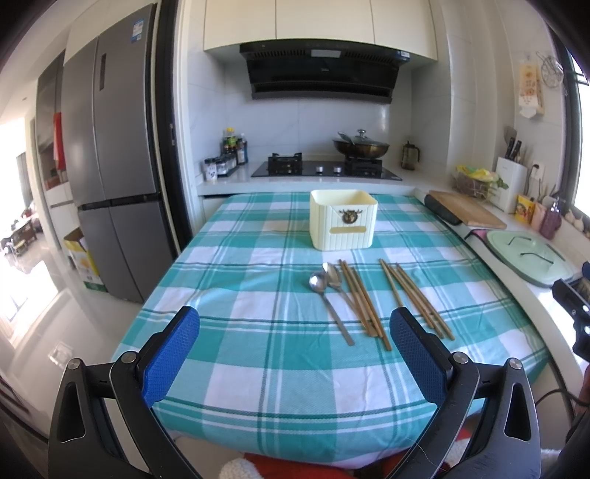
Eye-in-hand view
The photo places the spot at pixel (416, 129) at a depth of 119.5 cm.
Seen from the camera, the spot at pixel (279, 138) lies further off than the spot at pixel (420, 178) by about 29.9 cm.
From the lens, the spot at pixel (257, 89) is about 114.5 cm away.
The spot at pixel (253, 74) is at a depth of 103.4 cm.
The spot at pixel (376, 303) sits 41.0 cm from the camera.
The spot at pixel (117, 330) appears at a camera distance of 112.2 cm.
